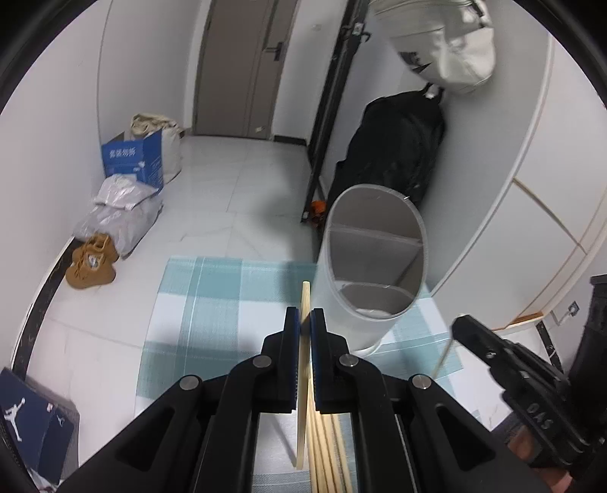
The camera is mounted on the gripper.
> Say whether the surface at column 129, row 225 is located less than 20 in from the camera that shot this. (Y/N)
N
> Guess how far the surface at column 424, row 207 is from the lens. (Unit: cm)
48.9
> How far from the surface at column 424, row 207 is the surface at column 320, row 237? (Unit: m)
0.666
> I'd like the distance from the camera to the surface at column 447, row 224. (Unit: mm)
410
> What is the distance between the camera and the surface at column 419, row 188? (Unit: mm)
431
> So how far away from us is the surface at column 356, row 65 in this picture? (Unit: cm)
92.2
